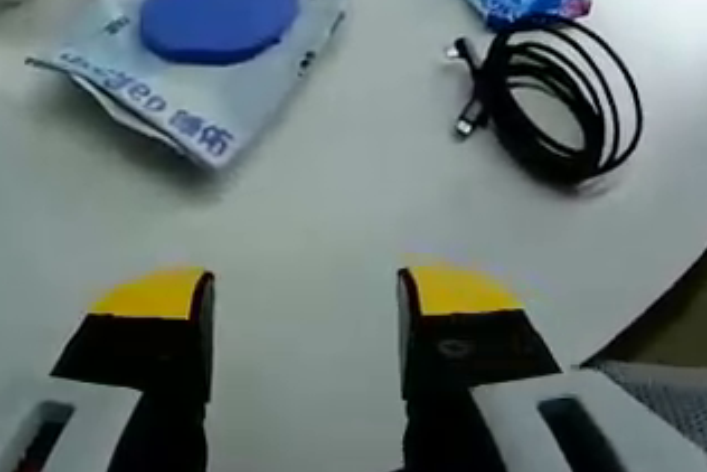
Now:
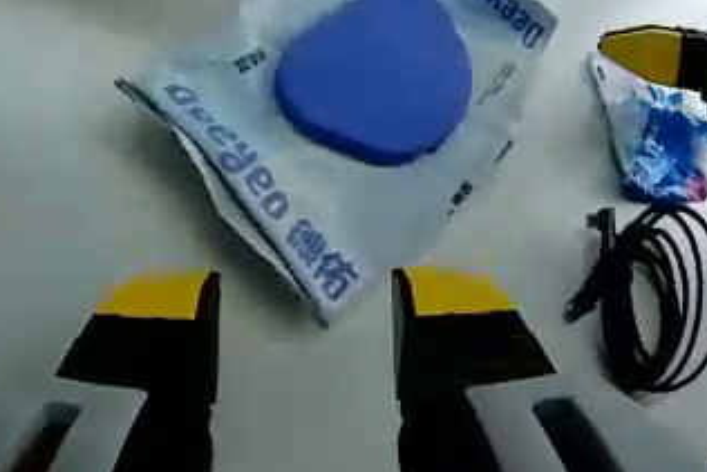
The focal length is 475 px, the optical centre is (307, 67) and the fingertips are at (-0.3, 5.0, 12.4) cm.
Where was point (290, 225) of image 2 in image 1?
[171, 114]
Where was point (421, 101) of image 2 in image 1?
[260, 10]
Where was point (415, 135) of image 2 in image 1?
[259, 33]
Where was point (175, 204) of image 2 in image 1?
[91, 134]
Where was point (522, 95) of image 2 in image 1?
out of view
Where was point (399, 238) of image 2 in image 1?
[263, 104]
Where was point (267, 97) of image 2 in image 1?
[137, 45]
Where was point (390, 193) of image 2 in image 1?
[249, 77]
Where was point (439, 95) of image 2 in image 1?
[275, 1]
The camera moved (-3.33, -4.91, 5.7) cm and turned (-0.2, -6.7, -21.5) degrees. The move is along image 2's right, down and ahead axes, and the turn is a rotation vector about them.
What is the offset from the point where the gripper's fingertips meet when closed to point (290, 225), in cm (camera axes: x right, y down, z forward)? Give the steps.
Match in image 1: (171, 114)
Lens distortion: small
Without the rotation = (171, 114) rotated by (0.2, 6.7, 21.5) degrees = (221, 70)
Shift in y = 70 − 225 = -155 px
Pixels from centre = 70 − 67 = 3 px
Depth = (focal length × move down − pixels from centre × move ahead) ÷ shift = (475 × (-4.91) − 3 × 5.7) ÷ (-155) = (-2332.25 − 17.1) ÷ (-155) = -2349.35 ÷ (-155) = 15.2 cm
Right of the camera ≈ -0.5 cm
Down from the camera ≈ 5.3 cm
From the fingertips = (right, down, depth) − fingertips = (-0.5, 5.3, 15.2) − (-0.3, 5.0, 12.4) = (-0.2, 0.3, 2.8) cm
Would closing now pinch that exact spot? no
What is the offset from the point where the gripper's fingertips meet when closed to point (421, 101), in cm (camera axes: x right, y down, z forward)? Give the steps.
Match in image 1: (260, 10)
Lens distortion: small
Without the rotation = (260, 10) rotated by (0.2, 6.7, 21.5) degrees = (339, 6)
Shift in y = 6 − 101 = -95 px
Pixels from centre = 6 − 67 = -61 px
Depth = (focal length × move down − pixels from centre × move ahead) ÷ shift = (475 × (-4.91) − (-61) × 5.7) ÷ (-95) = (-2332.25 − (-347.7)) ÷ (-95) = -1984.55 ÷ (-95) = 20.9 cm
Right of the camera = (x − centre x) × depth ÷ focal length = (421 − 307) × 20.9 ÷ 475 = 5.0 cm
Down from the camera = (y − centre y) × depth ÷ focal length = (101 − 67) × 20.9 ÷ 475 = 1.5 cm
From the fingertips = (right, down, depth) − fingertips = (5.0, 1.5, 20.9) − (-0.3, 5.0, 12.4) = (5.3, -3.5, 8.5) cm
Would closing now pinch that exact spot? no
